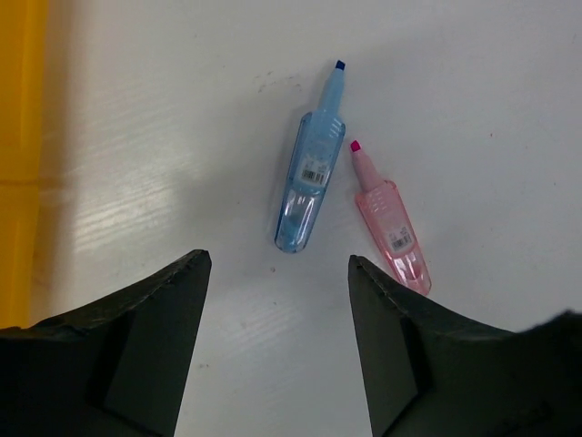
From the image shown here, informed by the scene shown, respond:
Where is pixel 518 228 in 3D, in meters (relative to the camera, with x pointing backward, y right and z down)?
(-0.256, 0.165, 0.005)

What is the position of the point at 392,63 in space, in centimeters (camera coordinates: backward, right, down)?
(-22.0, 6.3, -9.8)

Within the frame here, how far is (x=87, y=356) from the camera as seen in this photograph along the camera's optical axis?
0.212 ft

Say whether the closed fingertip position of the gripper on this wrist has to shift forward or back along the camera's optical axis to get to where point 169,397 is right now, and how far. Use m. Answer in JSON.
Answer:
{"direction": "back", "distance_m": 0.042}

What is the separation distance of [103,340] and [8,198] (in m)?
0.134

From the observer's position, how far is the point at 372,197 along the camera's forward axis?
22.0cm

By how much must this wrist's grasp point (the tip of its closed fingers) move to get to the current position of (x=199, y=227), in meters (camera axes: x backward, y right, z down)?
(-0.065, -0.049, -0.013)

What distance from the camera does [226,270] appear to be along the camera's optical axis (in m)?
0.222

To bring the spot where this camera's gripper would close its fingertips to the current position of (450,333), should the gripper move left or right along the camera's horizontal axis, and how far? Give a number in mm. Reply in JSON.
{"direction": "right", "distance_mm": 36}

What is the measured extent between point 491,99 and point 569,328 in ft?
0.798

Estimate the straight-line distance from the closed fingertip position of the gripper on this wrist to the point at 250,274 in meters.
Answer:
0.080

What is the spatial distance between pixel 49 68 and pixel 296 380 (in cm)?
23.7

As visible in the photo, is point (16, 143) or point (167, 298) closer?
point (167, 298)

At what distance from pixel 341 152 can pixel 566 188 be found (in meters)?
0.175

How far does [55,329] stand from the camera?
68 millimetres

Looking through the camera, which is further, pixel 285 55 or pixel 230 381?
pixel 230 381

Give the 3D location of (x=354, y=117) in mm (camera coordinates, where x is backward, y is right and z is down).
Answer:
(-221, 39, -64)

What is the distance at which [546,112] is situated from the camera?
0.245 metres

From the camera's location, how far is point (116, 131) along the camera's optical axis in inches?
7.79

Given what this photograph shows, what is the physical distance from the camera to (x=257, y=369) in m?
0.237

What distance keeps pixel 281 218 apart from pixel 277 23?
11.2 cm

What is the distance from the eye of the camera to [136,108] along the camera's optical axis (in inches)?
7.79

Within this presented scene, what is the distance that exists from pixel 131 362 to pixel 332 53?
0.196m

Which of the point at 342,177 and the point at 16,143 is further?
the point at 342,177

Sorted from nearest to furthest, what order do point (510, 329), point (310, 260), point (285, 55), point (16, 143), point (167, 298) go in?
point (167, 298), point (16, 143), point (285, 55), point (310, 260), point (510, 329)

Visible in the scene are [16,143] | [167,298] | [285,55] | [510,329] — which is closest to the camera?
[167,298]

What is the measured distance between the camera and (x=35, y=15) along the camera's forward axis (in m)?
0.155
